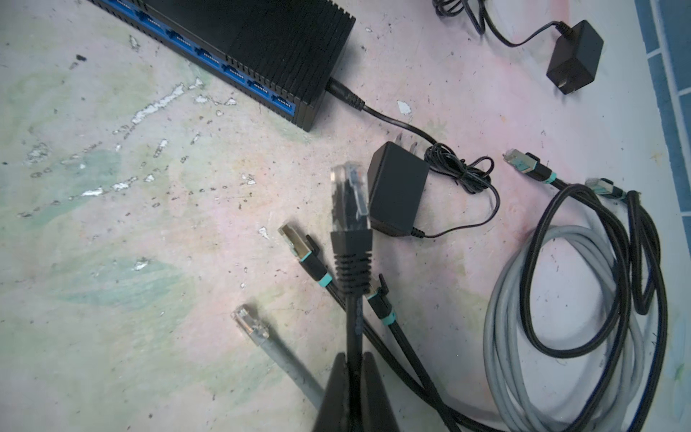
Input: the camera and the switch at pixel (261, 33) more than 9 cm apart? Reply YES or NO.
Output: YES.
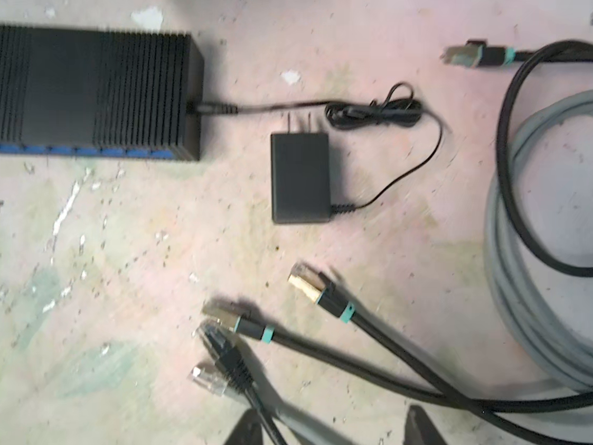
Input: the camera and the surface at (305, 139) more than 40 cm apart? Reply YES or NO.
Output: NO.
